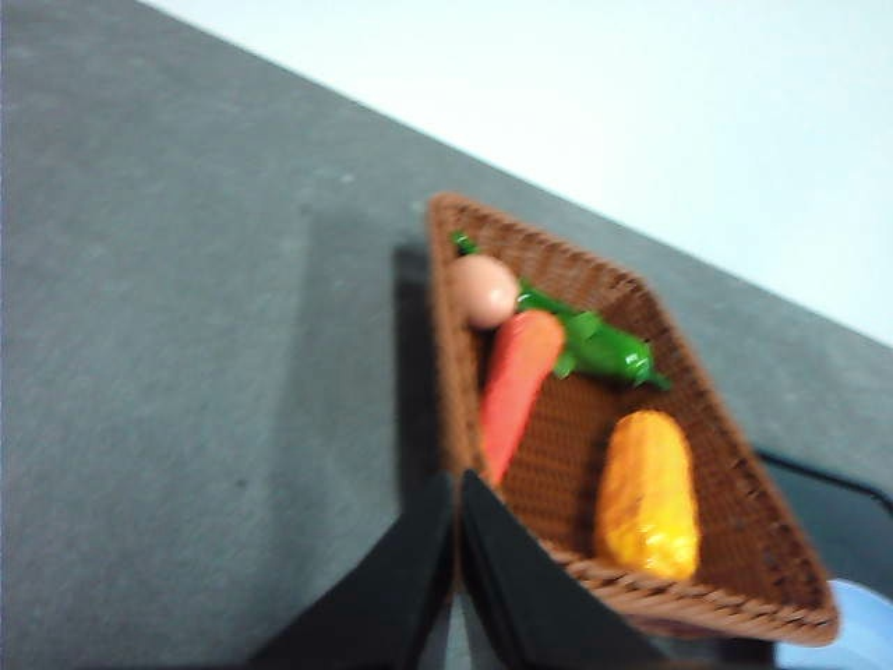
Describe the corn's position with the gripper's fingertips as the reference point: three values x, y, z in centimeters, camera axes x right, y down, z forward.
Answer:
[9.0, 4.5, 17.5]
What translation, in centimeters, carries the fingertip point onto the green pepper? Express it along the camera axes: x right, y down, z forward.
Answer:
[9.3, -2.1, 29.5]
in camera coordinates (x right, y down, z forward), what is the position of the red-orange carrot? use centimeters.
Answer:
[3.0, 2.9, 33.4]
